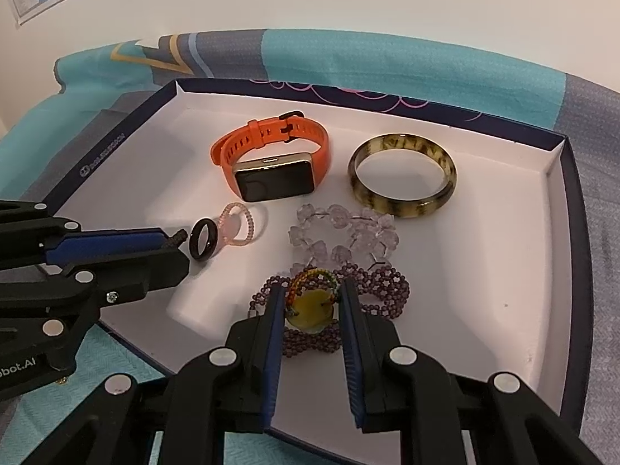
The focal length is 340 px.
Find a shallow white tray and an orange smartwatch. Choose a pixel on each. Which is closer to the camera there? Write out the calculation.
Shallow white tray: at (485, 264), depth ~ 14.7 cm
Orange smartwatch: at (284, 176), depth ~ 17.9 cm
Comparison: 14.7 < 17.9
Closer to the camera: shallow white tray
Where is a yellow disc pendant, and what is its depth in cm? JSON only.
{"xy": [311, 314], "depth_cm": 12.2}
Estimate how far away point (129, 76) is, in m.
0.376
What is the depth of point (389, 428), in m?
0.067
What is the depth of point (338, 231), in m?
0.164
